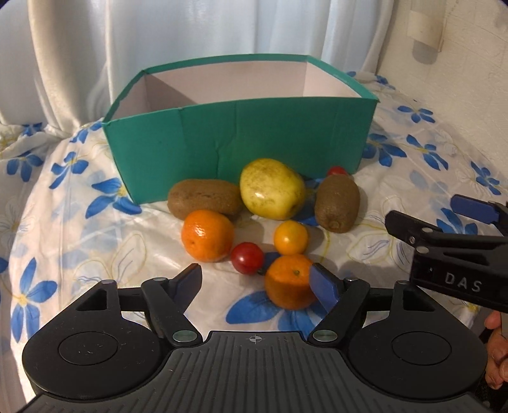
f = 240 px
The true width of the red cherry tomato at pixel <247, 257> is 3 centimetres.
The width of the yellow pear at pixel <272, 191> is 6 centimetres.
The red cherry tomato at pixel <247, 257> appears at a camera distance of 19 centimetres.
